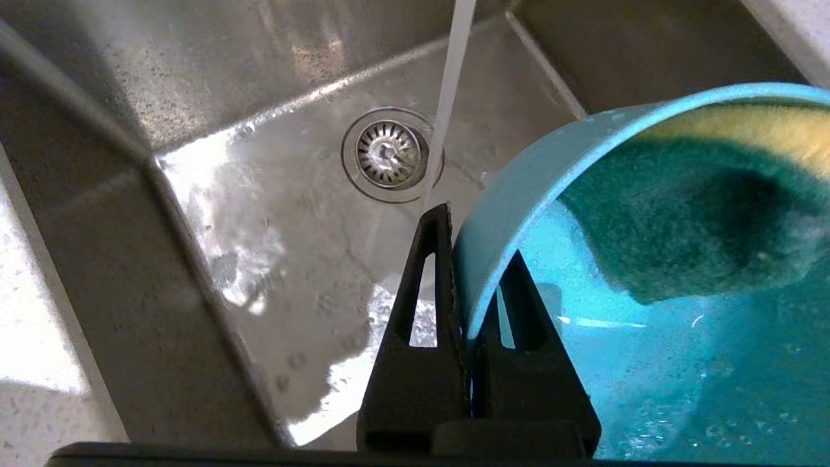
[request] What's the actual width across the round drain strainer at (387,148)? Give it in centimeters. Leave out the unit.
[reply] 7.1
